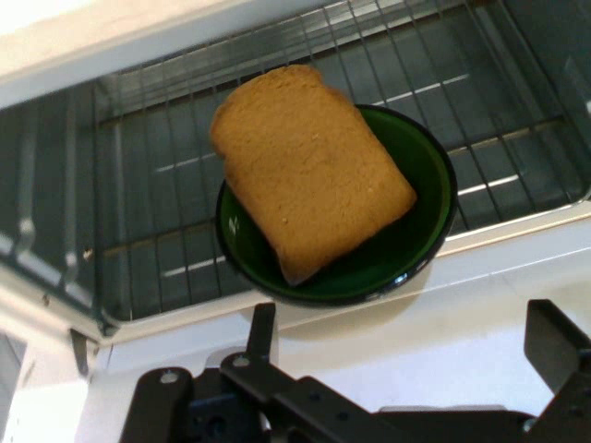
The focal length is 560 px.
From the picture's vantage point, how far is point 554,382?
0.495ft

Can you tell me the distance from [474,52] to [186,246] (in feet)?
1.00

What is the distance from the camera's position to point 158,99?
55.0 centimetres

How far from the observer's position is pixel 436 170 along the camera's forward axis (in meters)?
0.36

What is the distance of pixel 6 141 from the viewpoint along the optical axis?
0.39 m

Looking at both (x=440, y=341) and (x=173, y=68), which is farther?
(x=173, y=68)

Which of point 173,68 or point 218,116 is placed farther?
point 173,68

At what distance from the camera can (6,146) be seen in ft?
1.27

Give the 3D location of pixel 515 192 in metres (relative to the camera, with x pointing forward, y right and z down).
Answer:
(0.423, 0.165, -0.021)

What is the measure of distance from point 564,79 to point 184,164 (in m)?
0.32

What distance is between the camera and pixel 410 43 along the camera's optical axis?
51.9 cm

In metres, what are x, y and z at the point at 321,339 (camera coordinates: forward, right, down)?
(0.430, 0.020, 0.091)

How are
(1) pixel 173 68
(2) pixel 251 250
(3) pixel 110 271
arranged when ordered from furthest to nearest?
(1) pixel 173 68, (3) pixel 110 271, (2) pixel 251 250

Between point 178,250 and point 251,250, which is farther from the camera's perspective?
point 178,250

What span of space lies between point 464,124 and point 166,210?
0.863 ft

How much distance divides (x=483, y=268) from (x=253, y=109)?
195 millimetres

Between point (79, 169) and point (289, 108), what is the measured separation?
20.5cm

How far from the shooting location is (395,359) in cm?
41.2

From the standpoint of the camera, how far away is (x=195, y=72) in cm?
54.7

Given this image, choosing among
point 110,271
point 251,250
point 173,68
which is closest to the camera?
point 251,250

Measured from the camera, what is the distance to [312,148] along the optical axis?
0.38 metres

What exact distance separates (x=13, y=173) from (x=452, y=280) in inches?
12.34

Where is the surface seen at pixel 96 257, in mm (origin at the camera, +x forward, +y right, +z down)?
(456, -162, 30)
